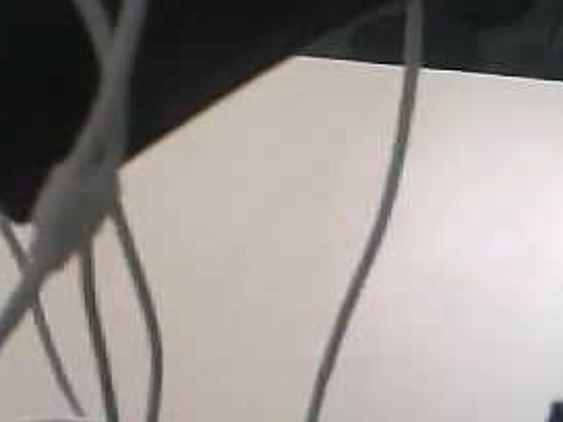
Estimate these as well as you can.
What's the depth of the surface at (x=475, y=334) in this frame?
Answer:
About 27.4 inches.
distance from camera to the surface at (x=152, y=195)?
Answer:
About 34.0 inches.
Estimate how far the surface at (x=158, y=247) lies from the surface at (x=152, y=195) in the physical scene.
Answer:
About 3.1 inches.
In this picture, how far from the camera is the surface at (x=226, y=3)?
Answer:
About 5.2 inches.
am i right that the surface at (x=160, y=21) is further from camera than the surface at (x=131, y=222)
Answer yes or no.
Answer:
No.
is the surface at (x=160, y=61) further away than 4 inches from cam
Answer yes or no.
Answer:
Yes.
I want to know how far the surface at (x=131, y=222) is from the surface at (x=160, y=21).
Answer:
About 27.9 inches.
